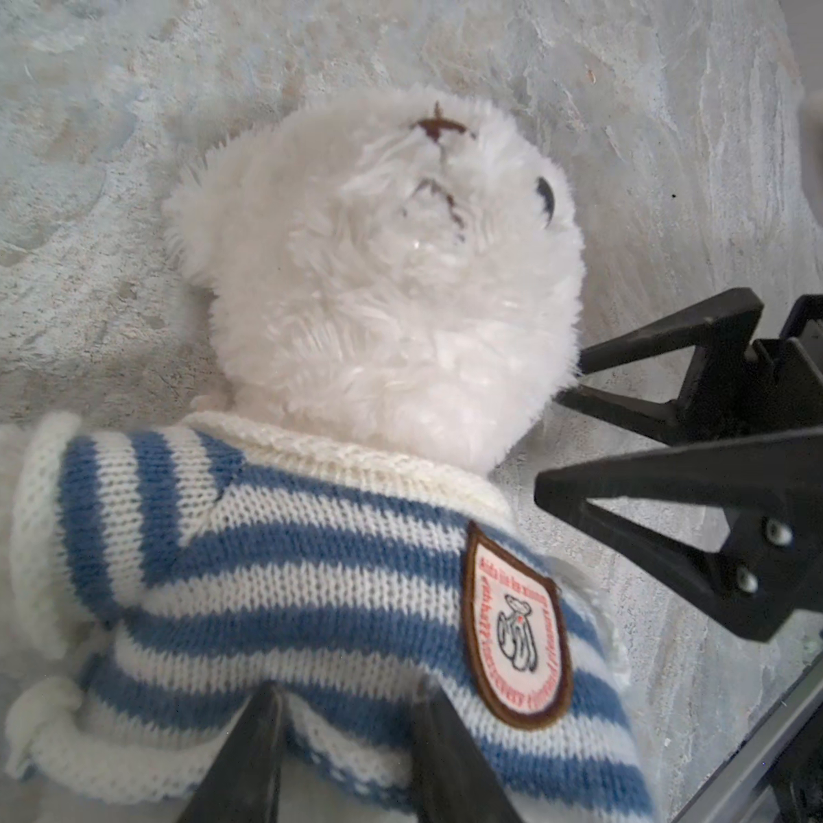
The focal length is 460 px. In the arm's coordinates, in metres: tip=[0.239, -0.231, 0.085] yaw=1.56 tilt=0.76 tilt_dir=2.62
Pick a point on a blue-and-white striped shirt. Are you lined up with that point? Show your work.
Blue-and-white striped shirt: at (280, 570)
Where the gripper would land if lowered vertically: (341, 704)
Error right in the image ≈ -0.012 m
Error up in the image ≈ 0.025 m
Image right, in the arm's axes = (cos(yaw), sin(yaw)) = (cos(1.56), sin(1.56)) = (0.011, 1.000)
Image up, in the arm's axes = (-sin(yaw), cos(yaw)) = (-1.000, 0.011)
Move = error right · image right + error up · image up = -0.012 · (0.011, 1.000) + 0.025 · (-1.000, 0.011) = (-0.025, -0.012) m
Goal = tip + move = (0.239, -0.231) + (-0.025, -0.012) = (0.214, -0.243) m
Length of the move = √((-0.025)² + (-0.012)²) = 0.028 m
Lined up (within 0.02 m)? 0.028 ≥ 0.02, so no
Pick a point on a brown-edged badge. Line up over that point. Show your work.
Brown-edged badge: at (515, 626)
Where the gripper would land if lowered vertically: (341, 704)
Error right in the image ≈ 0.038 m
Error up in the image ≈ 0.012 m
Image right, in the arm's axes = (cos(yaw), sin(yaw)) = (cos(1.56), sin(1.56)) = (0.011, 1.000)
Image up, in the arm's axes = (-sin(yaw), cos(yaw)) = (-1.000, 0.011)
Move = error right · image right + error up · image up = 0.038 · (0.011, 1.000) + 0.012 · (-1.000, 0.011) = (-0.012, 0.038) m
Goal = tip + move = (0.239, -0.231) + (-0.012, 0.038) = (0.227, -0.193) m
Length of the move = √((-0.012)² + 0.038²) = 0.040 m
Lined up to begin with (within 0.02 m)? 0.040 ≥ 0.02, so no
